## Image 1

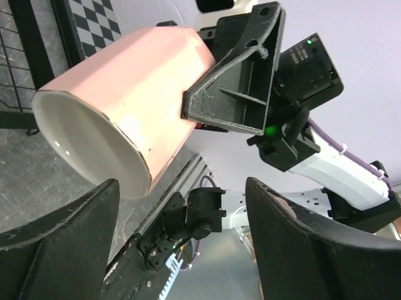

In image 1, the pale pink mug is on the left.
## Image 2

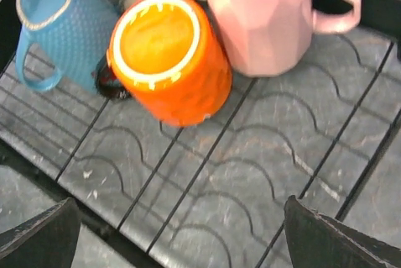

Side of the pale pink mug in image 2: right.
